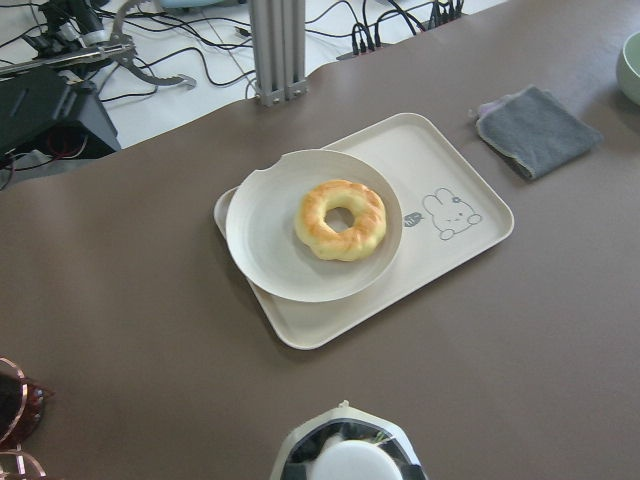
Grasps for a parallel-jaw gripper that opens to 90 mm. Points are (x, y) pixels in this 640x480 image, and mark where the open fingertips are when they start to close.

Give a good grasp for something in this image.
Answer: [[289, 229], [335, 220]]

